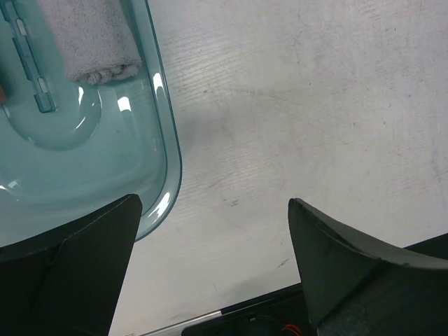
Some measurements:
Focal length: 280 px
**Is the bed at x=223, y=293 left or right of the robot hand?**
no bed in view

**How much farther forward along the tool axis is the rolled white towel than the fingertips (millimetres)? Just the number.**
137

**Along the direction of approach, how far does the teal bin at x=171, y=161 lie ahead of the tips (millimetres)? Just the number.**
67

